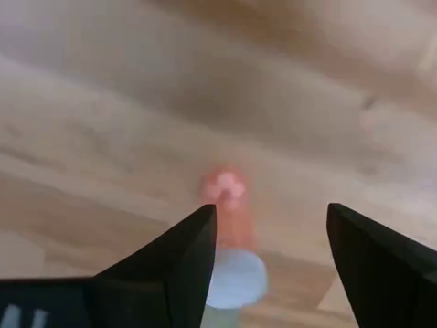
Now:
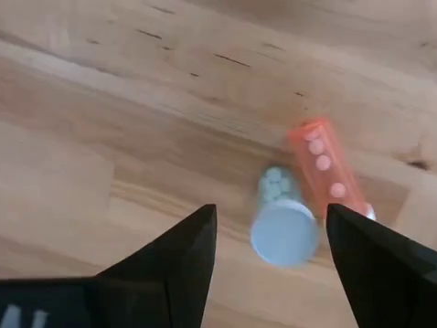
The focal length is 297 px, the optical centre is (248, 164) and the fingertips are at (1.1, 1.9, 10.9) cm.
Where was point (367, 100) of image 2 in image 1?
[297, 196]
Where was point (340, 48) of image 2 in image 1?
[275, 151]
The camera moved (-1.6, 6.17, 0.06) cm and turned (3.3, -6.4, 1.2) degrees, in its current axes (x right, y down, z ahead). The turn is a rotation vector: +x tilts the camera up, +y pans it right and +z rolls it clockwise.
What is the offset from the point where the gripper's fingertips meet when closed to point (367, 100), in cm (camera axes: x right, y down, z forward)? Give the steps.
Match in image 1: (297, 196)
Lens distortion: small
Without the rotation = (297, 196) rotated by (-3.3, 6.4, -1.2) degrees = (333, 213)
Shift in y = 213 - 100 = 113 px
Pixels from centre = 213 - 164 = 49 px
Depth = (focal length * move down - pixels from centre * move ahead) / shift = (297 * 6.17 - 49 * 0.06) / 113 = (1832.49 - 2.94) / 113 = 1829.55 / 113 = 16.2 cm
Right of the camera = (x - centre x) * depth / focal length = (367 - 248) * 16.2 / 297 = 6.5 cm
Down from the camera = (y - centre y) * depth / focal length = (100 - 164) * 16.2 / 297 = -3.5 cm
From the fingertips = (right, down, depth) - fingertips = (6.5, -3.5, 16.2) - (1.1, 1.9, 10.9) = (5.4, -5.4, 5.3) cm
Would the fingertips close on that exact spot? no
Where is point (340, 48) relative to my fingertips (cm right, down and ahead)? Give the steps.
Match in image 1: (275, 151)
Lens distortion: small
Without the rotation = (275, 151) rotated by (-3.3, 6.4, -1.2) degrees = (309, 167)
Shift in y = 167 - 48 = 119 px
Pixels from centre = 167 - 164 = 3 px
Depth = (focal length * move down - pixels from centre * move ahead) / shift = (297 * 6.17 - 3 * 0.06) / 119 = (1832.49 - 0.18) / 119 = 1832.31 / 119 = 15.4 cm
Right of the camera = (x - centre x) * depth / focal length = (340 - 248) * 15.4 / 297 = 4.8 cm
Down from the camera = (y - centre y) * depth / focal length = (48 - 164) * 15.4 / 297 = -6.0 cm
From the fingertips = (right, down, depth) - fingertips = (4.8, -6.0, 15.4) - (1.1, 1.9, 10.9) = (3.7, -7.9, 4.5) cm
Would the fingertips close on that exact spot? no
